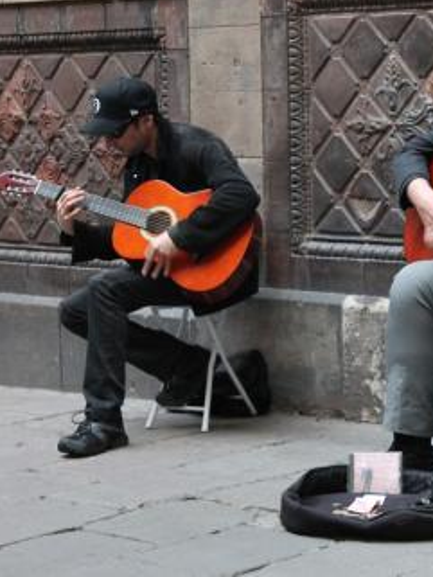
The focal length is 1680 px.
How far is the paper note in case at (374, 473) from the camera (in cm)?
563.7
